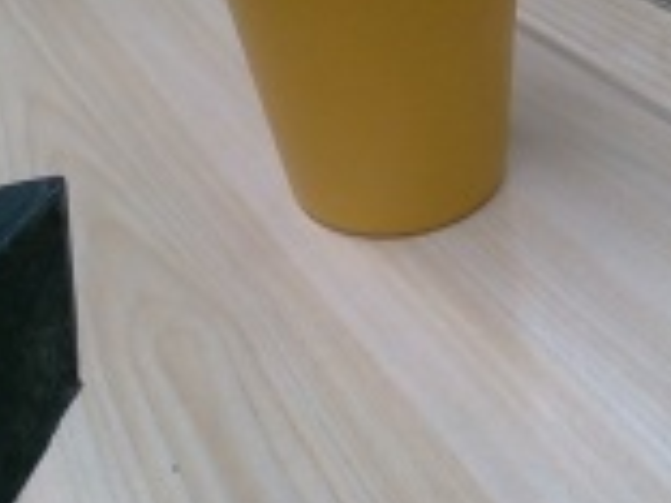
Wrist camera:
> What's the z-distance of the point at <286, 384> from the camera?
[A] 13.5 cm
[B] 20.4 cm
[B] 20.4 cm
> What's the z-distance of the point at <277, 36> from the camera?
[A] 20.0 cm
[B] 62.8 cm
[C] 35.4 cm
[A] 20.0 cm
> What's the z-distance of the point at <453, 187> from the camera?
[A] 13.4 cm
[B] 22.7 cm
[B] 22.7 cm
